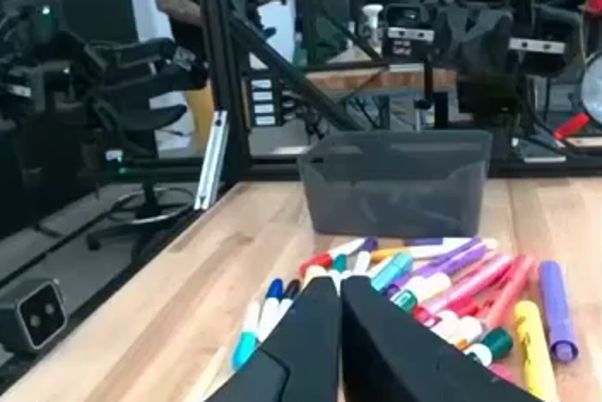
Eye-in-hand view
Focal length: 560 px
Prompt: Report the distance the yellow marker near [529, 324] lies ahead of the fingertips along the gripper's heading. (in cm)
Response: 24.3 cm.

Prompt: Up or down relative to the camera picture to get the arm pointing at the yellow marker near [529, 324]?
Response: That's a move down.

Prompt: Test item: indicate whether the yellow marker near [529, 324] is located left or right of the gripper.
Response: Right for the yellow marker near [529, 324].

